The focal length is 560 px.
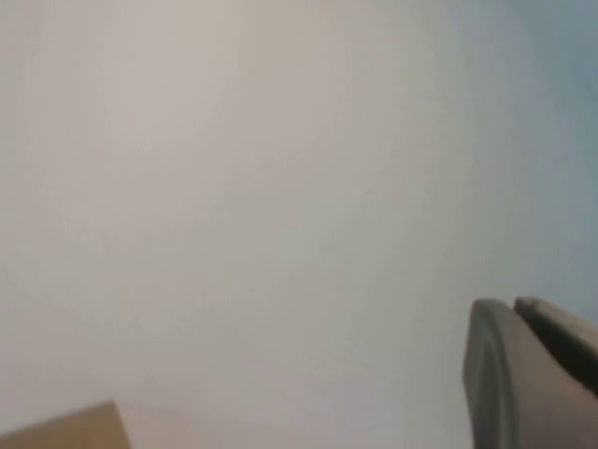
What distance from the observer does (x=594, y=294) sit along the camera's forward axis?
0.582 m

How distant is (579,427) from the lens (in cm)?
7.0

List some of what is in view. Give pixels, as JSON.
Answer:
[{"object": "pale wall", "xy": [279, 187]}]

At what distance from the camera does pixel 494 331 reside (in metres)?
0.099

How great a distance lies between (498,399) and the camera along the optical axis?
0.315 feet

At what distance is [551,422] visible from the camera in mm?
71

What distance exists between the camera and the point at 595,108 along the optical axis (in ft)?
1.980

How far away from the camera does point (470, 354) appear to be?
11.7 cm
